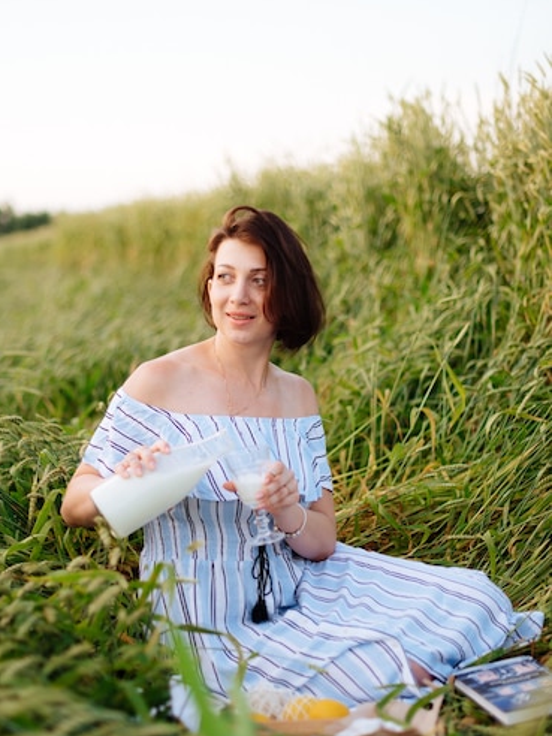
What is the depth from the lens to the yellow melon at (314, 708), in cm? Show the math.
Edges: (281, 711), (348, 709)
Real span across the view ~ 13.1 cm
Apparent span = sqrt((348 - 281)**2 + (711 - 709)**2) = 67 px
Focal length ~ 870 px
Distance = focal length * real span / apparent span = 870 * 13.1 / 67 = 170.1 cm
